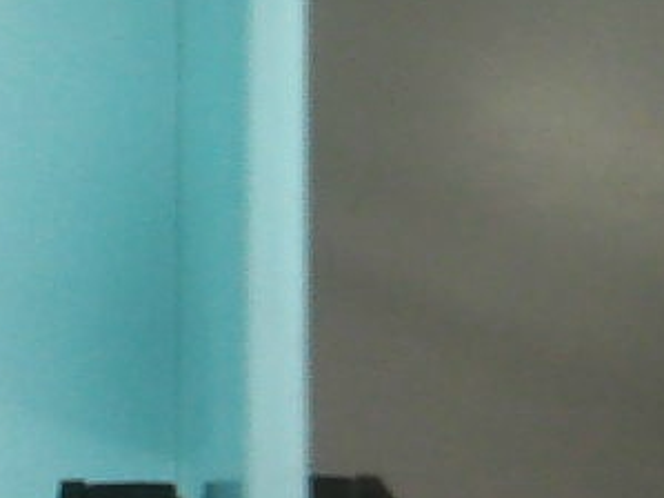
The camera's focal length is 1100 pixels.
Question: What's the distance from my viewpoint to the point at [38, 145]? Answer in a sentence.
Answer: From where the picture was taken, the point at [38, 145] is about 18.9 cm away.

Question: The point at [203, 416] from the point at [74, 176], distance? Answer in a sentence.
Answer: The real-world distance between the point at [203, 416] and the point at [74, 176] is approximately 5.9 cm.

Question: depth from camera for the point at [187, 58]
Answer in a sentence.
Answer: From where the picture was taken, the point at [187, 58] is about 18.0 cm away.

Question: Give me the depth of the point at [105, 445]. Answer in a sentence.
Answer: Measured from the camera, the point at [105, 445] is 19.5 cm away.

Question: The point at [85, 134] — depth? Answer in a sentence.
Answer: The distance between the lens and the point at [85, 134] is 19.1 cm.

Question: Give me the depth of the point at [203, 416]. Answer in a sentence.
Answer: The range from the camera to the point at [203, 416] is 15.3 cm.

